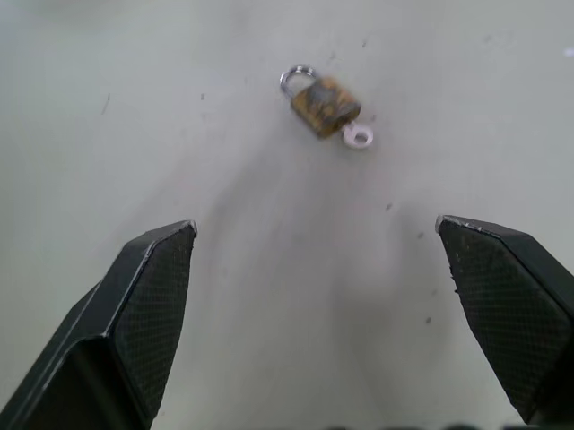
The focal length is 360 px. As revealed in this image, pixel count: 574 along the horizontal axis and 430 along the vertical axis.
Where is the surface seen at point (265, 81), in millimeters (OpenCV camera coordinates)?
(-8, -62, 166)

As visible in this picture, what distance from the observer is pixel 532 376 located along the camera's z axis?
65 millimetres

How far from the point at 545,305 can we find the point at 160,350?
0.073 meters

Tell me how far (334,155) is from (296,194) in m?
0.024

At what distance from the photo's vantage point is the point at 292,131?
0.154 m

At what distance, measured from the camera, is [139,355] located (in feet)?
0.210

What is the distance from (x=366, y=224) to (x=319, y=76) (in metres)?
0.075

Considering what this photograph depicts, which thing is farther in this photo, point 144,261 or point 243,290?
point 243,290

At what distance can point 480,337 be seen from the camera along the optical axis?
3.27 inches

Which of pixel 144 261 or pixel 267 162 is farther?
pixel 267 162

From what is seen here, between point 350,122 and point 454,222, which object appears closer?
point 454,222

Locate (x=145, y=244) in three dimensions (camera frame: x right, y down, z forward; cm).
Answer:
(-2.9, 0.6, 7.4)

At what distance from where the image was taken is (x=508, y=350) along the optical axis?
0.236 ft

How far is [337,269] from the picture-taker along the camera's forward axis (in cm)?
12.5

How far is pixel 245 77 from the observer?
0.554ft

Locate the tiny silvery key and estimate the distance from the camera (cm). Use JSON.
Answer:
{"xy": [358, 136], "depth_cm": 14.8}

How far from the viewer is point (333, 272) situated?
125 millimetres

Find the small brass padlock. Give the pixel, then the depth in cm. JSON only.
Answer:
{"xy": [325, 107], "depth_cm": 15.1}
